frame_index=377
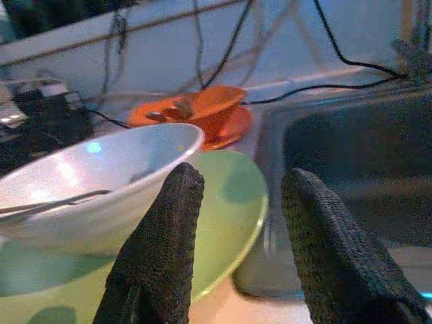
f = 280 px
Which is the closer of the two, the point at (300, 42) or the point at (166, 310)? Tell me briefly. It looks like the point at (166, 310) is nearer.
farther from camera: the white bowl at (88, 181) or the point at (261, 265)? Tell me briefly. It's the white bowl at (88, 181).
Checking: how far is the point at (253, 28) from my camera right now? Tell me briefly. Maybe 51.3 cm.
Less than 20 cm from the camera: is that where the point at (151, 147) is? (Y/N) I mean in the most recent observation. N
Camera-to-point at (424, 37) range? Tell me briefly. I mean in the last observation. Somewhere near 43.9 cm.
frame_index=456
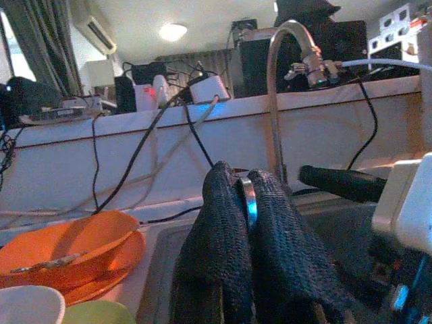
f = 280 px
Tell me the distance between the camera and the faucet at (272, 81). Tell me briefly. 52.9 cm from the camera.
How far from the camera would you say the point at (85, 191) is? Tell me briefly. It's roughly 56.1 cm from the lens.
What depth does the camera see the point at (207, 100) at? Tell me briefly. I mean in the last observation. Roughly 54.1 cm.
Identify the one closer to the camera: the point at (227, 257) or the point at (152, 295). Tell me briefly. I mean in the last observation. the point at (227, 257)
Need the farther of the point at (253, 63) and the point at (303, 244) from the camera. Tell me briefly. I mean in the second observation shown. Probably the point at (253, 63).
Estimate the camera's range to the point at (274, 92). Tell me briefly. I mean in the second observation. The depth is 53.9 cm.
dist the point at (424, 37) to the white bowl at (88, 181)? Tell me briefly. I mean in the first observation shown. They're about 54.4 cm apart.
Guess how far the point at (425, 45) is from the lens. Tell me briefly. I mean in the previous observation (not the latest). 44.3 cm.
